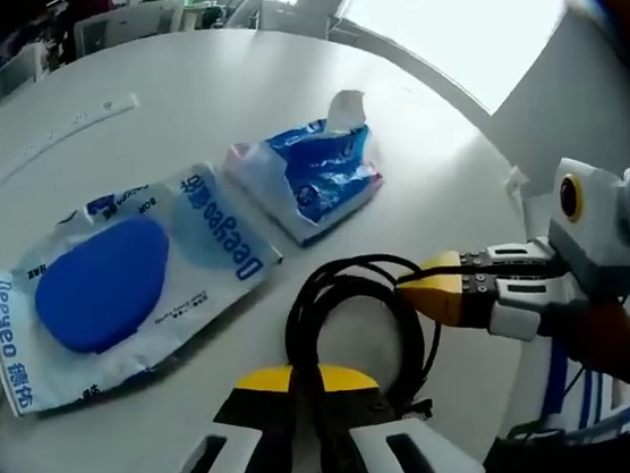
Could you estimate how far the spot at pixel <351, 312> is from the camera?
159 millimetres
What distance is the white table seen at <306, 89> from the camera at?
334 millimetres
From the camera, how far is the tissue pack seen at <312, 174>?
177 millimetres
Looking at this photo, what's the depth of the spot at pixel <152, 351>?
94 millimetres
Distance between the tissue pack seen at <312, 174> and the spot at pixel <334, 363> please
134 millimetres
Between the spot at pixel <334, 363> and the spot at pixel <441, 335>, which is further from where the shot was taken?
the spot at pixel <441, 335>
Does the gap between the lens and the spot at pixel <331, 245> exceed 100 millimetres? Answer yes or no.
yes
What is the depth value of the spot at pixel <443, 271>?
134 millimetres
